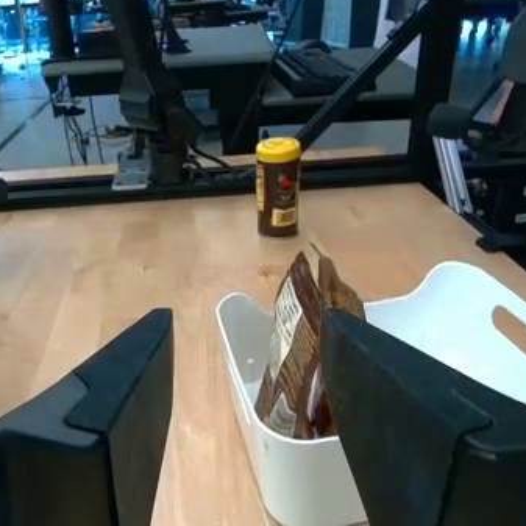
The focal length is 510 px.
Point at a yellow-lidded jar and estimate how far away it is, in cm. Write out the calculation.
Pixel: (280, 150)
Edges: (278, 138), (278, 236)
Size in pixels = 236 - 138 = 98 px
Real size ~ 11.1 cm
Depth = focal length * real size / size in pixels = 510 * 11.1 / 98 = 57.8 cm
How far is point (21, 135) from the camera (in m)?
4.087
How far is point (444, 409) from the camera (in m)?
0.063
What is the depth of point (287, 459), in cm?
24.5
